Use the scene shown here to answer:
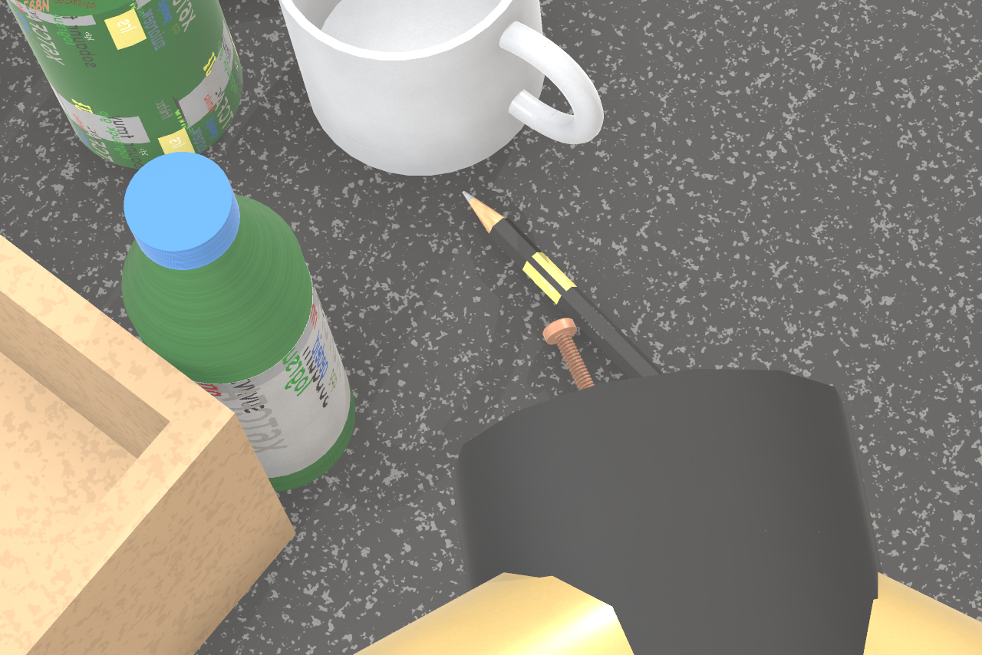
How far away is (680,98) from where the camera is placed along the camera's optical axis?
0.843 m

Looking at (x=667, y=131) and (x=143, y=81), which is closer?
(x=143, y=81)

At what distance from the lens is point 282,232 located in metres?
0.691

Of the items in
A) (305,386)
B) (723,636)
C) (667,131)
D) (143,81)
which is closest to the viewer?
(723,636)

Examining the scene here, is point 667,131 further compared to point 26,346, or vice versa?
point 667,131

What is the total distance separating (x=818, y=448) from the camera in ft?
1.875

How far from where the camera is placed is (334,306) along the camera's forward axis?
0.822 m

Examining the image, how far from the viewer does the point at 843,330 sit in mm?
806

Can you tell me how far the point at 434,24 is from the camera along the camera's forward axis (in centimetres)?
85.6

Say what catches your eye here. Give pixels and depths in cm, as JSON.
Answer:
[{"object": "pencil", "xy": [564, 292], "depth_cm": 80.8}]

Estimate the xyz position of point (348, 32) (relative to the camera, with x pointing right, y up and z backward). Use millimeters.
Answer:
(-52, 107, -858)

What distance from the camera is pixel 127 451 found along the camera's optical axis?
2.639 feet

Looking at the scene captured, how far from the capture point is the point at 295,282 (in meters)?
0.689

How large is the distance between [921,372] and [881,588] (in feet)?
0.772

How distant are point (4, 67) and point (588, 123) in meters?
0.228

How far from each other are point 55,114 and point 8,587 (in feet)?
0.585

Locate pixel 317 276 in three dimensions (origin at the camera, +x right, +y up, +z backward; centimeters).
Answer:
(-6.1, 1.8, -82.7)

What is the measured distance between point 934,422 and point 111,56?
0.977 feet
